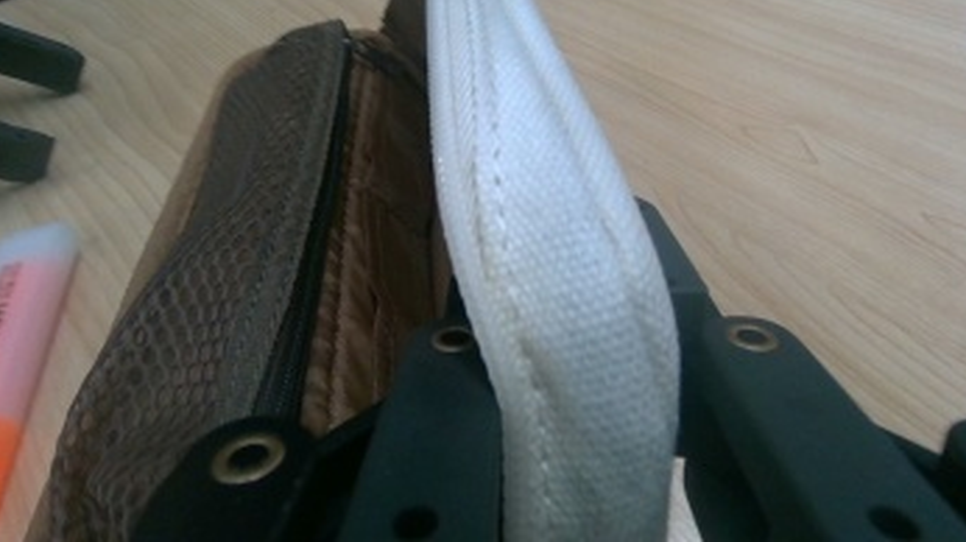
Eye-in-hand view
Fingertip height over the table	7.1cm
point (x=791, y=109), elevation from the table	0.0cm
